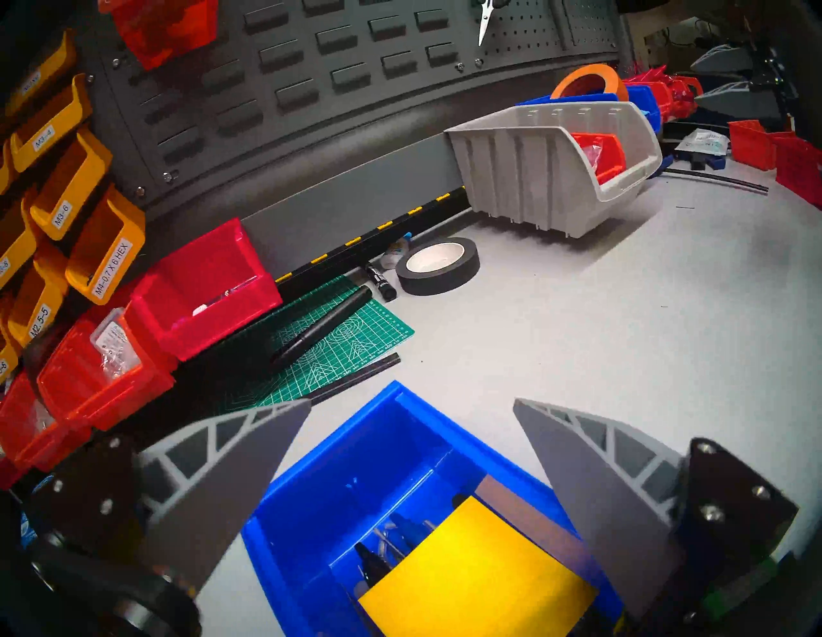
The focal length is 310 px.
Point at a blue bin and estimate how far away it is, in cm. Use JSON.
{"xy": [398, 456], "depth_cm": 18.0}
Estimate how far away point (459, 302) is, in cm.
35.4
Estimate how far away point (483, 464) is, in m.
0.122
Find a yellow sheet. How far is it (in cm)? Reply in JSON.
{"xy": [477, 580], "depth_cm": 12.0}
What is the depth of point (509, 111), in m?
0.443
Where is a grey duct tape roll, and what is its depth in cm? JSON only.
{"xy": [438, 266], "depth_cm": 40.2}
